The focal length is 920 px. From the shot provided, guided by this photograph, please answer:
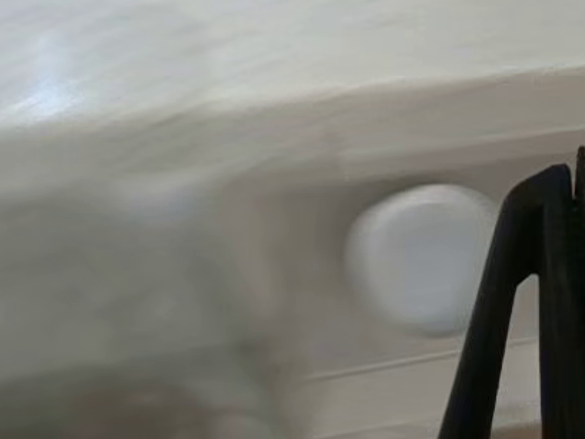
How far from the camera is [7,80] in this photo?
22.1 cm

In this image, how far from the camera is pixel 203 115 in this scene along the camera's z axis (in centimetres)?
21.6

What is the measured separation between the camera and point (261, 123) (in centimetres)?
21.7

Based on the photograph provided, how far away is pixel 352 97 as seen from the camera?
21.5 centimetres

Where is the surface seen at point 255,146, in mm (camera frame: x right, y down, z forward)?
(-8, -17, 223)

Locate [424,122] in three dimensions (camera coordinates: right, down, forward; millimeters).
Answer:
(32, -23, 221)

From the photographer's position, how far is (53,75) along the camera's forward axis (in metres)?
0.221

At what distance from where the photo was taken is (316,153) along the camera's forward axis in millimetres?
228

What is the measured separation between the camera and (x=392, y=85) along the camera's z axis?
0.215m

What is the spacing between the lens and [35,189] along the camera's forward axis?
0.224 metres

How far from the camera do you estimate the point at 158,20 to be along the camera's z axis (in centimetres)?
22.4
